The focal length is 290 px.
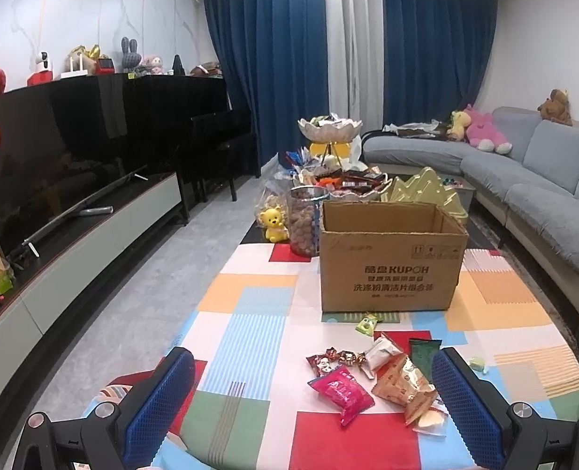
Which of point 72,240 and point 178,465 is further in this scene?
point 72,240

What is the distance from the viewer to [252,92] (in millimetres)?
2656

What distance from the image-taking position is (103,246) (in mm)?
1172

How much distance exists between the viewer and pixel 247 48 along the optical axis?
2.465 m

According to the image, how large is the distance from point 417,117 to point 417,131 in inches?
24.02

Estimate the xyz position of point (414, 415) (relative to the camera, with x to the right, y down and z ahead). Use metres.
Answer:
(0.149, 0.216, 0.273)

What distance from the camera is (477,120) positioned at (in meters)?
2.181

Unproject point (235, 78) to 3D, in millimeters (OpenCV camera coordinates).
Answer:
(-582, -1641, 2672)

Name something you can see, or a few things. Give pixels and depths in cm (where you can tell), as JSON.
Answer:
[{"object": "television", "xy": [59, 155]}, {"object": "jar", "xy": [303, 221], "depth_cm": 62.4}, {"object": "yellow bear", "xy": [273, 226], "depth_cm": 72.0}, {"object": "pink packet", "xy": [343, 392], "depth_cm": 30.3}]

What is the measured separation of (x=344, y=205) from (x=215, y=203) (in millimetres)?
1969

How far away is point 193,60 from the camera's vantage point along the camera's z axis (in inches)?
100.50

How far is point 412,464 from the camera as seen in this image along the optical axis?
0.733 ft

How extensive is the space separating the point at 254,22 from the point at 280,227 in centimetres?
270.9

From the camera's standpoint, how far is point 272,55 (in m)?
2.444

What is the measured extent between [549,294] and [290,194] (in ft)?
4.299

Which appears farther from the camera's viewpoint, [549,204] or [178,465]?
[549,204]

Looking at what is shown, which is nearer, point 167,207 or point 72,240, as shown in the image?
point 72,240

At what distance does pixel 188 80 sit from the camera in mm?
2038
